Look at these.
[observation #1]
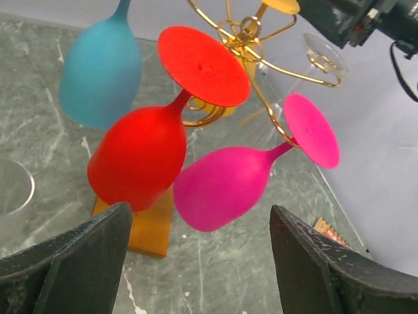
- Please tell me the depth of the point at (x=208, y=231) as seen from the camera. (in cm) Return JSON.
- {"result_cm": 36.6}
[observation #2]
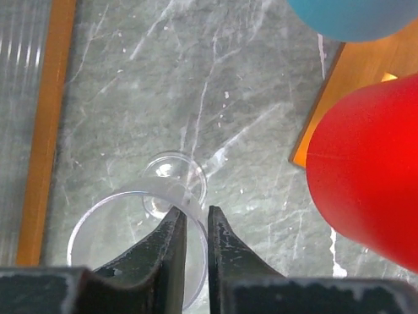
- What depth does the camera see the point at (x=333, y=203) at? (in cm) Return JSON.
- {"result_cm": 14.0}
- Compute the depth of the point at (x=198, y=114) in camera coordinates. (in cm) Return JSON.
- {"result_cm": 33.4}
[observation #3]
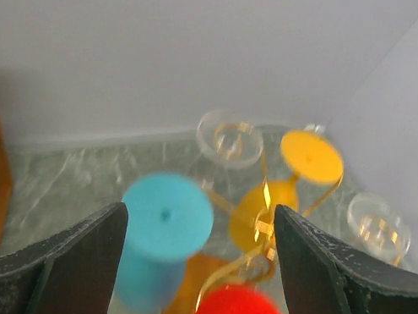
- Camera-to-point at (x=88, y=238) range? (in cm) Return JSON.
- {"result_cm": 11.0}
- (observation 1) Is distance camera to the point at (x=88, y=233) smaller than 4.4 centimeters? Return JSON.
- {"result": false}
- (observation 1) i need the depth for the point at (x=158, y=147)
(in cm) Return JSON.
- {"result_cm": 27.8}
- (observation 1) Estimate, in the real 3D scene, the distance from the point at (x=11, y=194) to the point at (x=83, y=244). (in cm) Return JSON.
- {"result_cm": 22.7}
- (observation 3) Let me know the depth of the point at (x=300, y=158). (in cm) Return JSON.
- {"result_cm": 35.1}
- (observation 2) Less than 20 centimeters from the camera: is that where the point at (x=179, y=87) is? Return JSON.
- {"result": false}
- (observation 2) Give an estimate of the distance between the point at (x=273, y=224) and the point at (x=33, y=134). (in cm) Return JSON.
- {"result_cm": 24.9}
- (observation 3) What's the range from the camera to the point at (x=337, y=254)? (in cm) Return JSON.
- {"result_cm": 9.0}
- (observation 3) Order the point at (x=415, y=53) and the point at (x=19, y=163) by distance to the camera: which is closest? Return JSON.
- {"result": "point at (x=19, y=163)"}
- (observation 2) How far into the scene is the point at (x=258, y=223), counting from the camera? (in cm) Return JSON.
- {"result_cm": 33.6}
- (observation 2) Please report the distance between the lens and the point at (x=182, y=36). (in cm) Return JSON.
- {"result_cm": 33.4}
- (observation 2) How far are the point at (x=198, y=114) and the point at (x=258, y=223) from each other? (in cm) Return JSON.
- {"result_cm": 12.6}
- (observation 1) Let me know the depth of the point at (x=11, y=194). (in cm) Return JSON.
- {"result_cm": 28.4}
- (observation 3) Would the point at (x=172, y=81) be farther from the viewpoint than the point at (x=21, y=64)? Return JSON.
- {"result": true}
